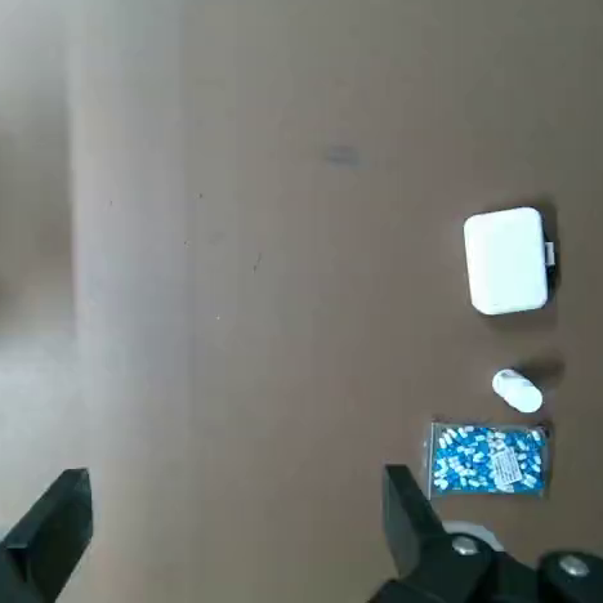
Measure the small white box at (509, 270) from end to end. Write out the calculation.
Actual size: about 10.5 cm
Edges: (502, 211), (514, 311)
Apparent size = sqrt((514 - 502)^2 + (311 - 211)^2) = 101 px
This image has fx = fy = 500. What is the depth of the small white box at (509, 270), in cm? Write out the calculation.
Depth = focal length * actual size / apparent size = 500 * 10.5 / 101 = 52.0 cm
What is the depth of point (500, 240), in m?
0.52
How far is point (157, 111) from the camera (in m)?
0.55
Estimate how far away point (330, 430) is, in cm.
59.0
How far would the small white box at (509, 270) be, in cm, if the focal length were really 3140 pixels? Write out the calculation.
Depth = focal length * actual size / apparent size = 3140 * 10.5 / 101 = 326.4 cm
